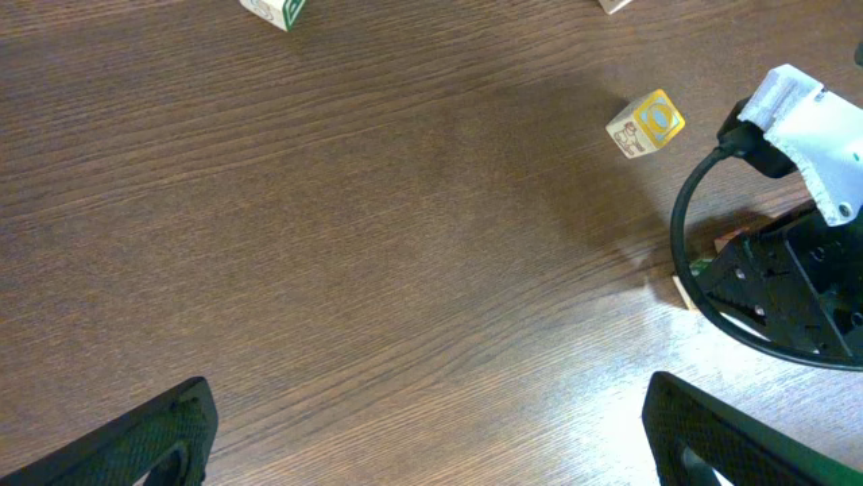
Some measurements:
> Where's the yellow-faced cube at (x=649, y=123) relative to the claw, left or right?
For the yellow-faced cube at (x=649, y=123), it's right.
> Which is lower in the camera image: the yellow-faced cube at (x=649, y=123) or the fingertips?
The fingertips are lower in the camera image.
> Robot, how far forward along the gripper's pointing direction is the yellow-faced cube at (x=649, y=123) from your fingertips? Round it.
0.22 meters or so.
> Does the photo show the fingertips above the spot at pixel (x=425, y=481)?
Yes.
